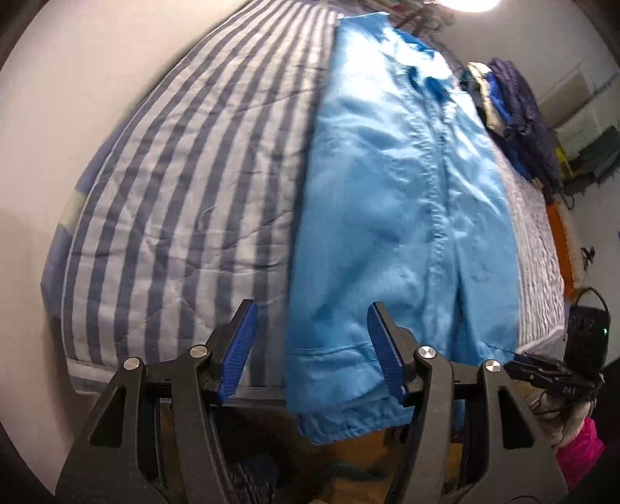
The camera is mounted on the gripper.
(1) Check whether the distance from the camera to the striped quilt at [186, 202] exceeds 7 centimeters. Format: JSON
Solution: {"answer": true}
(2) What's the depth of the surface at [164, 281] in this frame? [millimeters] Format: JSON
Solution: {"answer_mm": 134}
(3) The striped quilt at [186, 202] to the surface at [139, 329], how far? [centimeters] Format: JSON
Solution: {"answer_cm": 9.5}
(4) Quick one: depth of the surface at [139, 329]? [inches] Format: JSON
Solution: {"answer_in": 4.7}
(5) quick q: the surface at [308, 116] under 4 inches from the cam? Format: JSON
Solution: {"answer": false}
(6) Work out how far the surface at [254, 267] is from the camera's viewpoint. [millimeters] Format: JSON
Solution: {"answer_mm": 158}
